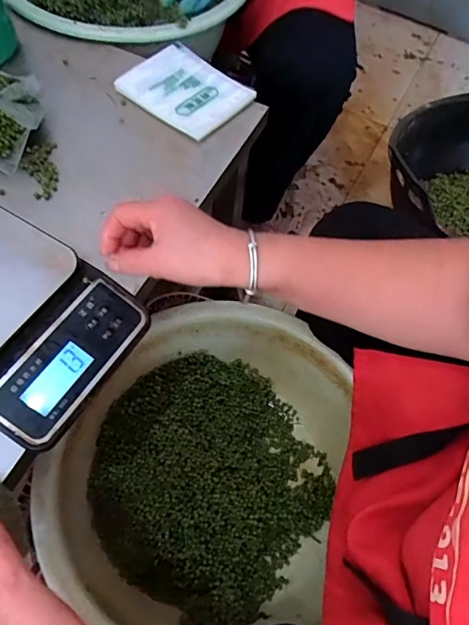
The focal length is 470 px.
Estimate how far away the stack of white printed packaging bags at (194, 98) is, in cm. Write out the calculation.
Edges: (114, 81), (256, 94)
Actual span ≈ 17.6 cm
Apparent span = √((256 - 114)² + (94 - 81)²) = 143 px
Distance = focal length · actual span / apparent span = 470 · 17.6 / 143 = 57.8 cm
